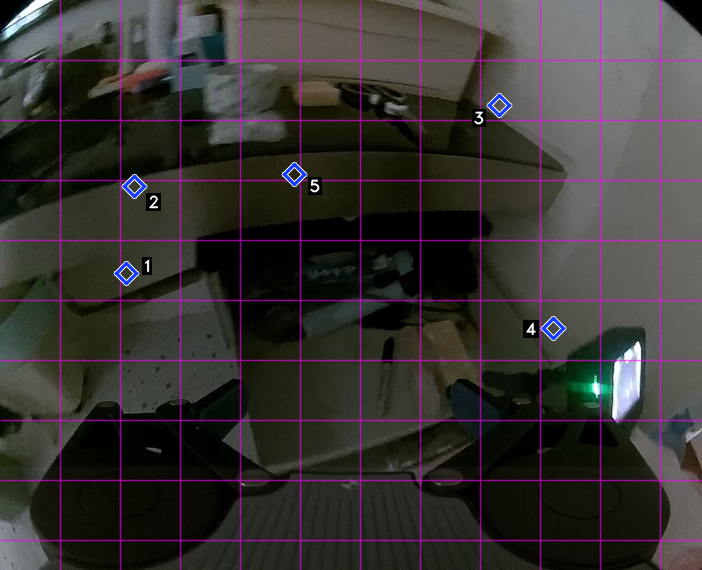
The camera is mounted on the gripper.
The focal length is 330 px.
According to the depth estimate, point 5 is 0.24 meters from the camera.
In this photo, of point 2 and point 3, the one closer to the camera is point 2.
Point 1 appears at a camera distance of 0.63 meters.
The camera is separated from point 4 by 0.42 meters.
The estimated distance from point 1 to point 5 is 0.62 meters.
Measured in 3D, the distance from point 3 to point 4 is 0.36 meters.
